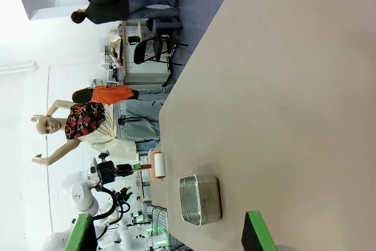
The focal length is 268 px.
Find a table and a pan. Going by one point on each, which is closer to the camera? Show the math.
Table: at (291, 78), depth ≈ 34.8 cm
Pan: at (200, 198), depth ≈ 59.3 cm
Comparison: 34.8 < 59.3
Closer to the camera: table
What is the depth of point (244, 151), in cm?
49.8
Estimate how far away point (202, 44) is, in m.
0.667
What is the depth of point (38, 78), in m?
4.591
